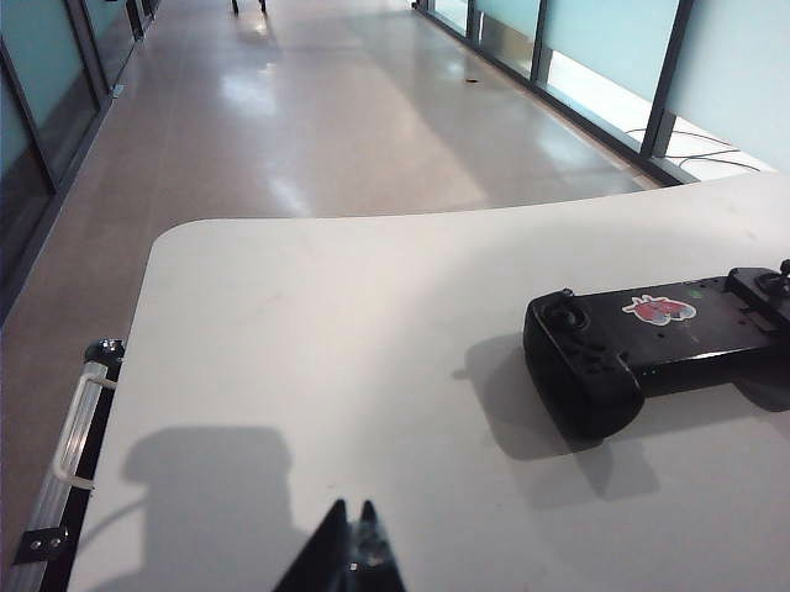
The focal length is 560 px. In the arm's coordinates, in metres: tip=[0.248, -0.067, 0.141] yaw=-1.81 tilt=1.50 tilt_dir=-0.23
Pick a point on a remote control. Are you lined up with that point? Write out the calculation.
Remote control: at (654, 353)
Where the gripper would land if lowered straight down: below the picture
Gap right in the picture ≈ 0.164 m
Gap up in the picture ≈ 0.232 m
Picture right, in the arm's axes = (cos(yaw), sin(yaw)) = (cos(-1.81), sin(-1.81)) = (-0.237, -0.972)
Picture up, in the arm's axes = (-sin(yaw), cos(yaw)) = (0.972, -0.237)
Move = gap right · picture right + gap up · picture up = 0.164 · (-0.237, -0.972) + 0.232 · (0.972, -0.237) = (0.187, -0.214) m
Target = tip + move = (0.248, -0.067) + (0.187, -0.214) = (0.435, -0.281) m
Distance to move = √(0.187² + (-0.214)²) = 0.284 m
Lined up (within 0.02 m)? 0.284 ≥ 0.02, so no
